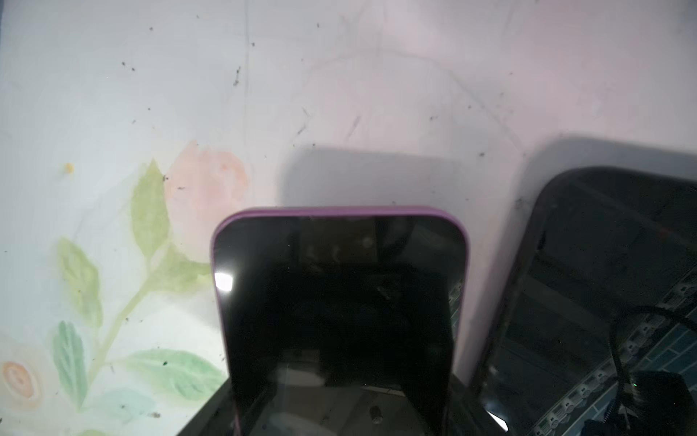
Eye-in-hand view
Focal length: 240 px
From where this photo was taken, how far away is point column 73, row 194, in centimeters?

11 cm

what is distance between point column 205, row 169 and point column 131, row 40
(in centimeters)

5 cm

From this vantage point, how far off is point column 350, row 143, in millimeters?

88 mm

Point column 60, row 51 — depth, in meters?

0.10 m

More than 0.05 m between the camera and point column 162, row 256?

Yes

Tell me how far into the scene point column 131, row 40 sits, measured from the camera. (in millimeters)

95 mm

